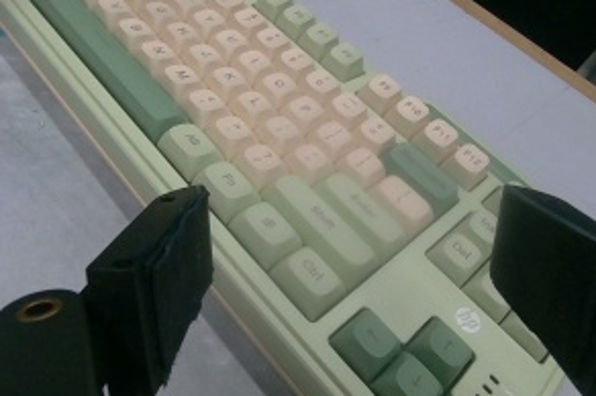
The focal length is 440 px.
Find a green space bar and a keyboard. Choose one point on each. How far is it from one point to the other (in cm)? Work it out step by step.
Green space bar: at (141, 96), depth: about 18.0 cm
Keyboard: at (223, 96), depth: about 19.9 cm
Offset across the image: about 3.0 cm
Depth offset = 19.9 - 18.0 = 1.9 cm
Distance = sqrt(offset across the image^2 + depth offset^2) = sqrt(3.0^2 + 1.9^2) = 3.6 cm
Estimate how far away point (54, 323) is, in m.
0.064
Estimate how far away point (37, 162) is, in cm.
17.9
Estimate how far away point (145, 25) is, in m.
0.210
